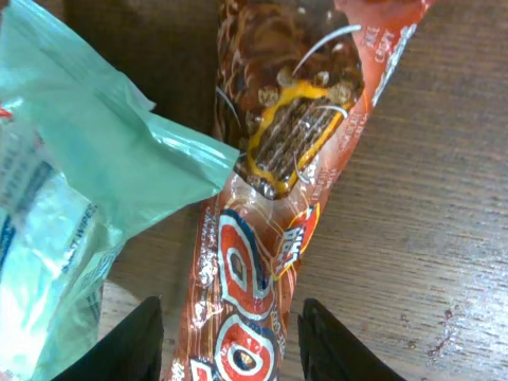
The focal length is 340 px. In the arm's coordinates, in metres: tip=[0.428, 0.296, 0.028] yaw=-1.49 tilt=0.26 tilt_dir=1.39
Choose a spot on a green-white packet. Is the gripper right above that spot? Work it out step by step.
Green-white packet: at (102, 165)
Spot straight below the gripper: (235, 299)
Error right in the picture ≈ -0.030 m
Error up in the picture ≈ 0.043 m
Picture right, in the arm's axes = (cos(yaw), sin(yaw)) = (cos(-1.49), sin(-1.49)) = (0.081, -0.997)
Picture up, in the arm's axes = (-sin(yaw), cos(yaw)) = (0.997, 0.081)
Move = error right × picture right + error up × picture up = -0.030 × (0.081, -0.997) + 0.043 × (0.997, 0.081) = (0.040, 0.033) m
New position = tip + move = (0.428, 0.296) + (0.040, 0.033) = (0.468, 0.329) m
Length of the move = √(0.040² + 0.033²) = 0.052 m
Lined up (within 0.02 m)? 0.052 ≥ 0.02, so no
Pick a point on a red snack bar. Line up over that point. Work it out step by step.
Red snack bar: at (311, 51)
Spot straight below the gripper: (235, 299)
Error right in the picture ≈ 0.017 m
Error up in the picture ≈ 0.068 m
Picture right, in the arm's axes = (cos(yaw), sin(yaw)) = (cos(-1.49), sin(-1.49)) = (0.081, -0.997)
Picture up, in the arm's axes = (-sin(yaw), cos(yaw)) = (0.997, 0.081)
Move = error right × picture right + error up × picture up = 0.017 × (0.081, -0.997) + 0.068 × (0.997, 0.081) = (0.069, -0.011) m
New position = tip + move = (0.428, 0.296) + (0.069, -0.011) = (0.497, 0.285) m
Length of the move = √(0.069² + (-0.011)²) = 0.070 m
Lined up already (within 0.02 m)? 0.070 ≥ 0.02, so no
